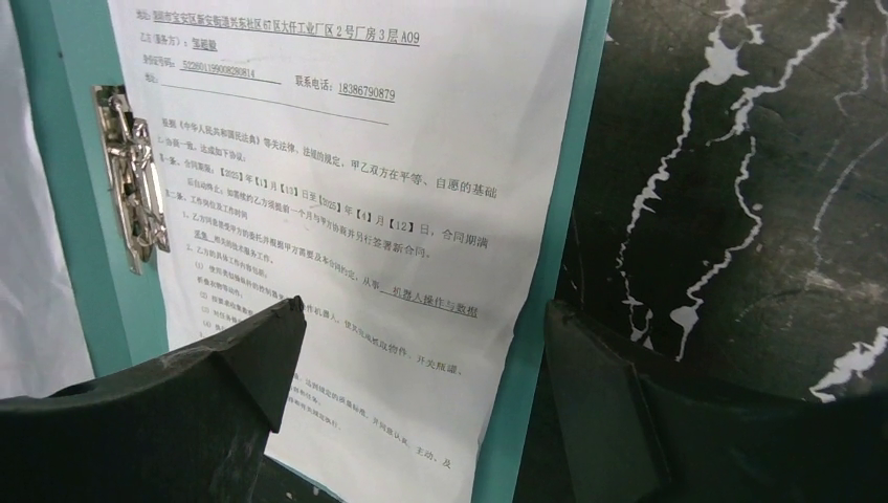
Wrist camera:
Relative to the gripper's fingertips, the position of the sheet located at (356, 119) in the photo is higher.
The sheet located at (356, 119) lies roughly 7.0 centimeters from the fingertips.
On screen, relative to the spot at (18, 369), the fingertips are higher.
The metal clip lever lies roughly 18.4 centimeters from the fingertips.
